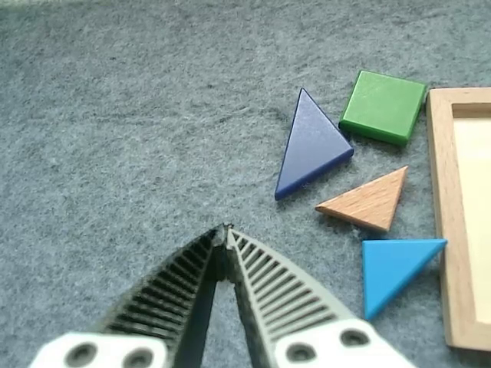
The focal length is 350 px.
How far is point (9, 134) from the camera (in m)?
0.23
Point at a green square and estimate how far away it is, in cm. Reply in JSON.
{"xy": [382, 107], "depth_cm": 17.5}
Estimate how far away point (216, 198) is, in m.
0.19
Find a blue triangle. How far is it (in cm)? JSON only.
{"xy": [317, 147], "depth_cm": 17.5}
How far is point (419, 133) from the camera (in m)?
0.18
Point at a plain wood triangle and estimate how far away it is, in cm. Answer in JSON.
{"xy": [367, 206], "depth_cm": 15.9}
